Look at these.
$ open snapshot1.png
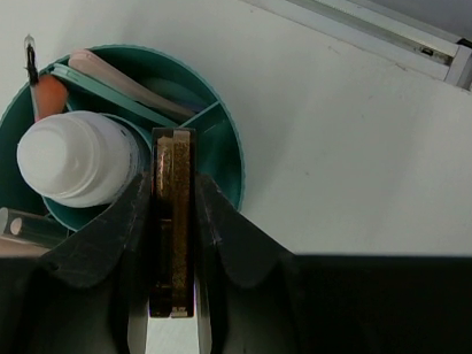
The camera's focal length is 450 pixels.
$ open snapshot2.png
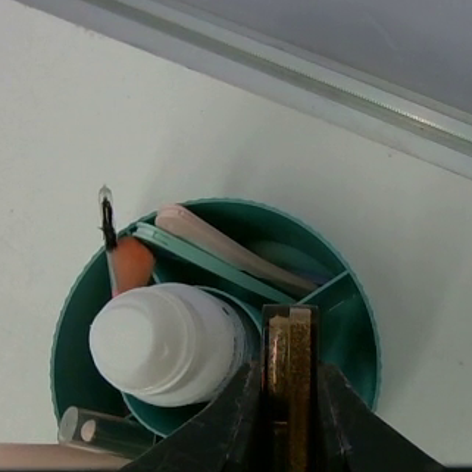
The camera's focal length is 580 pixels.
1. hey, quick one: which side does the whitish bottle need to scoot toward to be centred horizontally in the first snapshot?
right
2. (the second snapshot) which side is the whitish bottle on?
left
